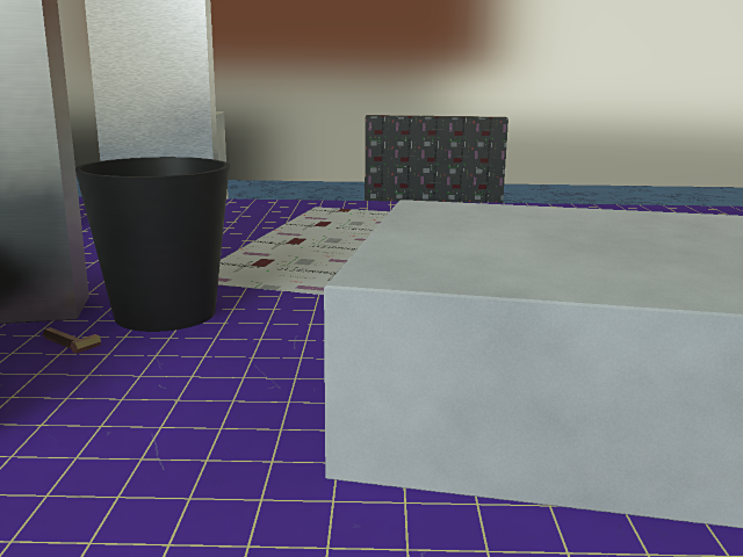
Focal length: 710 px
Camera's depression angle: 17 degrees
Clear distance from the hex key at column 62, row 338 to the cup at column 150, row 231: 2.5 centimeters
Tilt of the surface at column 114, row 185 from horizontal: 82 degrees
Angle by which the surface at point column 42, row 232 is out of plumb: 0 degrees
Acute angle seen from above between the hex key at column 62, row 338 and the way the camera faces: 54 degrees
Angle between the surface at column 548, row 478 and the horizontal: 90 degrees
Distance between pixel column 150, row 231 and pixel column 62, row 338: 7.7 centimeters
